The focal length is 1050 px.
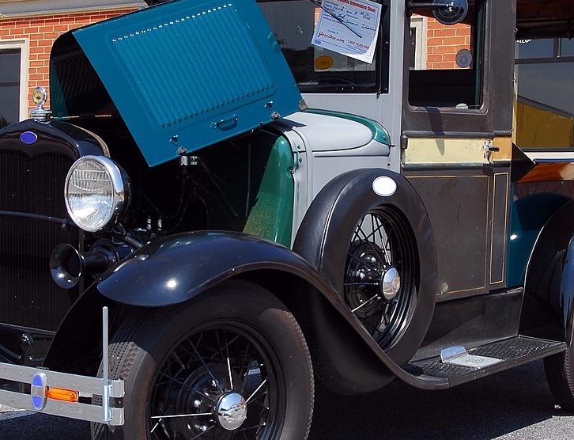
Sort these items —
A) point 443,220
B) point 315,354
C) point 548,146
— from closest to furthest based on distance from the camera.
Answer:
point 315,354 < point 443,220 < point 548,146

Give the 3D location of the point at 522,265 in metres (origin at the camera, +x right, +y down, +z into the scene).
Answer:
(1.26, 0.24, 5.75)

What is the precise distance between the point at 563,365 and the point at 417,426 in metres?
0.86

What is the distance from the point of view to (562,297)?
558 cm

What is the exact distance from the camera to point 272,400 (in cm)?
400

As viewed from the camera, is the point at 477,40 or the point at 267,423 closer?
the point at 267,423

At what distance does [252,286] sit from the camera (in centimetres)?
388

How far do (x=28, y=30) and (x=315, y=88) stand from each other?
11.2 m

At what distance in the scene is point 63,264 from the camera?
412cm

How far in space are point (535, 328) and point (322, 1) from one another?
2.11 metres

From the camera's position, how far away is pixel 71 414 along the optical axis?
3462mm

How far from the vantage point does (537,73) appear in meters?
12.6

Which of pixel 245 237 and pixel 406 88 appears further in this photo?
pixel 406 88

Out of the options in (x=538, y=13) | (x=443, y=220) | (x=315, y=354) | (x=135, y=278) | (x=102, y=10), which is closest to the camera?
(x=135, y=278)

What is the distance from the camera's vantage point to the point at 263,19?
14.5ft

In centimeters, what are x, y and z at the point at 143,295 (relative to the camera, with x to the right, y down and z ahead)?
(-48, 25, 348)

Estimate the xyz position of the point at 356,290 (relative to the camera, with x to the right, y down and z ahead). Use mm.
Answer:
(300, 308, 4601)

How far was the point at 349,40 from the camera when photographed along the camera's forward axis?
4913 millimetres

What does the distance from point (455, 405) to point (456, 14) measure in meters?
2.51

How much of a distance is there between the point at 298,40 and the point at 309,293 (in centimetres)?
154

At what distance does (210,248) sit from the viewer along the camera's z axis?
3.73 metres

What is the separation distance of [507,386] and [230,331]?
11.1 ft

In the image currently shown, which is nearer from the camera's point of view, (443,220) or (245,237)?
(245,237)
